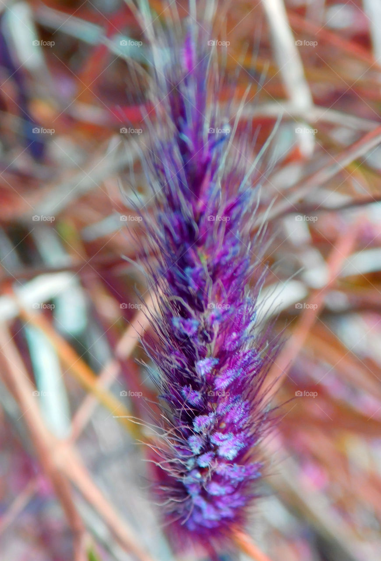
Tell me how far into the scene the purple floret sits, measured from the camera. 0.077 m
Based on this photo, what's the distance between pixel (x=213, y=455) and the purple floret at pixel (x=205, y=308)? 0.020 m
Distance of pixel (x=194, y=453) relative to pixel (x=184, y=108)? 0.047 m
